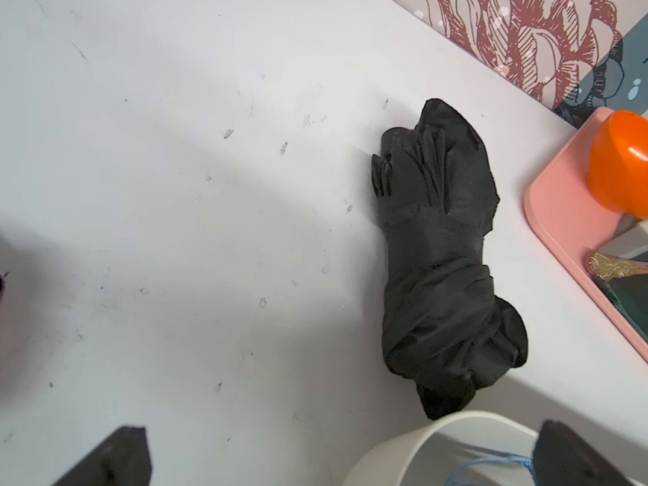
The black umbrella at x=452, y=331 lies ahead of the gripper tips, along the gripper axis, by 10.1 cm.
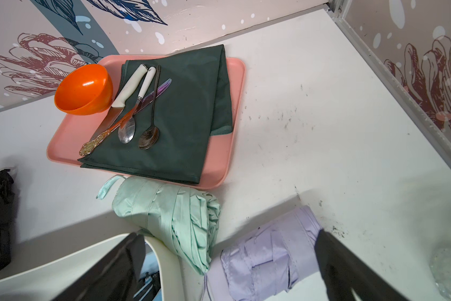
The pink tray at x=77, y=128 lies ahead of the gripper tips, along the gripper axis, by 29.6 cm.
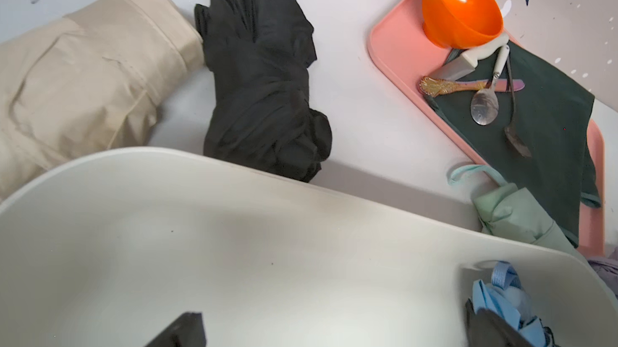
The black fabric umbrella at x=266, y=132 lies ahead of the gripper tips, along the gripper axis, by 9.7 cm.
